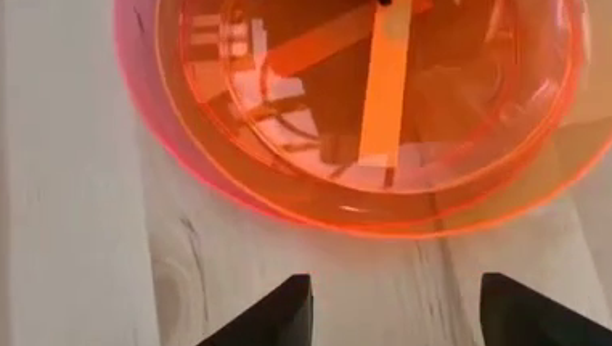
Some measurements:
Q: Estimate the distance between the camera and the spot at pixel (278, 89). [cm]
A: about 17.9 centimetres
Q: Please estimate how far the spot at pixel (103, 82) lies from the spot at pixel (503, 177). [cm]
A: about 13.7 centimetres
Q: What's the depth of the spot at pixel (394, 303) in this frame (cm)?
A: about 15.5 centimetres
